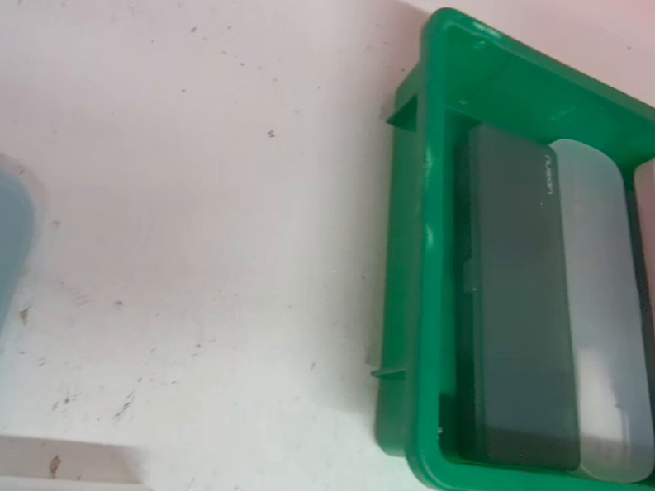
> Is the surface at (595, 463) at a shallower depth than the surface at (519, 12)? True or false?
true
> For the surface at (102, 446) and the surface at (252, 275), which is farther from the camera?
surface at (252, 275)
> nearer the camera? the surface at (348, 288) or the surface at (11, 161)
surface at (11, 161)
